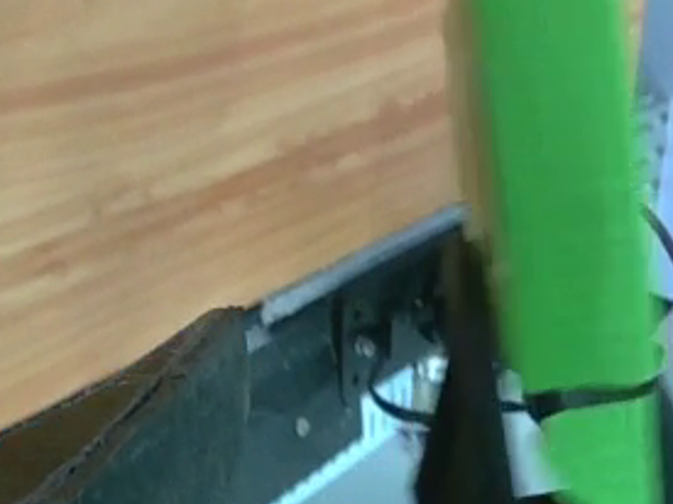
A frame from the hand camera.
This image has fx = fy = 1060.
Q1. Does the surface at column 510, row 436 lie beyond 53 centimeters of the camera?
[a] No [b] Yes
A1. a

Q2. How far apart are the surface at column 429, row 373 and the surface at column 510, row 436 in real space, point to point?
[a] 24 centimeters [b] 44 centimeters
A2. b

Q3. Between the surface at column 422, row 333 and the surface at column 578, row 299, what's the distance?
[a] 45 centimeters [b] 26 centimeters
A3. a

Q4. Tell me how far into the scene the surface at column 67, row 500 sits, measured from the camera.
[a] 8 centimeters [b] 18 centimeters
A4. a

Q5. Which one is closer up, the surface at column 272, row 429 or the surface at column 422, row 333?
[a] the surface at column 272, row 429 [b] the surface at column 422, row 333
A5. a

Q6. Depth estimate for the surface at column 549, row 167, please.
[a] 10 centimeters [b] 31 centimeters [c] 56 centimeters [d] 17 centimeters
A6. d

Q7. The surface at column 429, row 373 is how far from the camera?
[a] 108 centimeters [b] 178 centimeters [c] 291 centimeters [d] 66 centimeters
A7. d

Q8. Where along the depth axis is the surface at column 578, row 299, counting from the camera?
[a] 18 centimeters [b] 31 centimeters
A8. a

